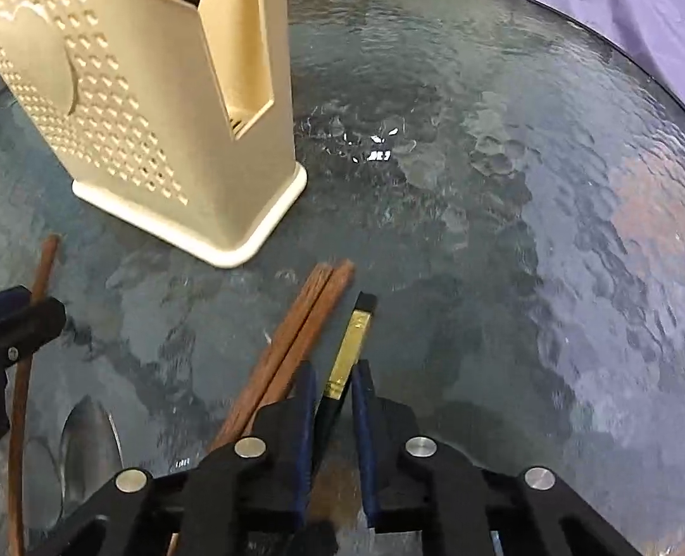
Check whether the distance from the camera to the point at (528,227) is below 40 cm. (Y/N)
Y
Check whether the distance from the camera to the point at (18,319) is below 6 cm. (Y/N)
N
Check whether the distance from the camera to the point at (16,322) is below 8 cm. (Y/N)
N
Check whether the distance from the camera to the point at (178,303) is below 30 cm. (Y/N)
Y
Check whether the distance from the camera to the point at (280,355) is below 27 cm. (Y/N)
Y
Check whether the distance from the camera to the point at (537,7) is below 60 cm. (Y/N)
Y
